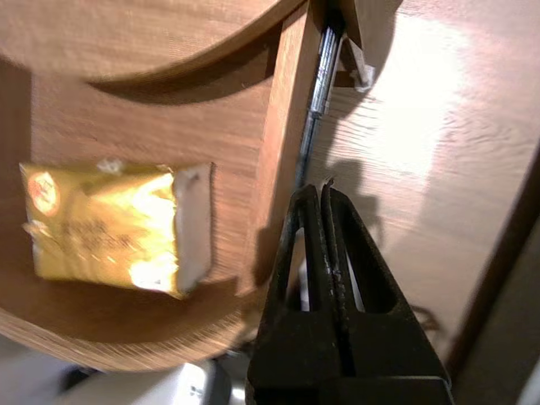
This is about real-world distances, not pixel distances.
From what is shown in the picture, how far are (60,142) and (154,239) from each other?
0.16 meters

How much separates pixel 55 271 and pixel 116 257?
0.201ft

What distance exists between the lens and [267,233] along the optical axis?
24.8 centimetres

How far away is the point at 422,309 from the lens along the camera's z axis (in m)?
0.81

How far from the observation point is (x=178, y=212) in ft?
0.89

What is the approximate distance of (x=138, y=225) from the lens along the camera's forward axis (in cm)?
27.3

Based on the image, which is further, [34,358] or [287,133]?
[34,358]

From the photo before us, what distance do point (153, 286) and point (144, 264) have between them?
19 millimetres

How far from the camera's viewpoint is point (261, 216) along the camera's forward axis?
0.797 feet

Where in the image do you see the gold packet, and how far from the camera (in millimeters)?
(103, 225), 280 millimeters

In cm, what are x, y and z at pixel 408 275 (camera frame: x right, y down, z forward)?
(32.0, 16.8, 81.7)

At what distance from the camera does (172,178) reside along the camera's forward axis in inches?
10.34

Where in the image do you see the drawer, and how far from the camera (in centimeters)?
(277, 140), 23.0 centimeters

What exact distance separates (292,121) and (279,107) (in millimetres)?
15

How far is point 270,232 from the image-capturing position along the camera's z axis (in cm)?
24.9

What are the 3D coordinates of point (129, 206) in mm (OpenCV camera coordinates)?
(-105, 3, 272)

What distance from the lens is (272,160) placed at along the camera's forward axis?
234mm
